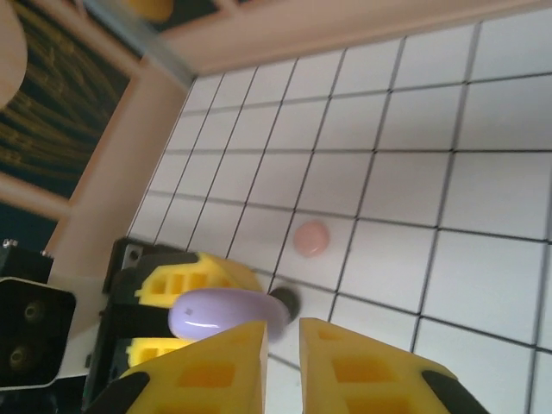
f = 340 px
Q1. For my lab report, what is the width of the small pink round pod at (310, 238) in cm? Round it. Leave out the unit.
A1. 5

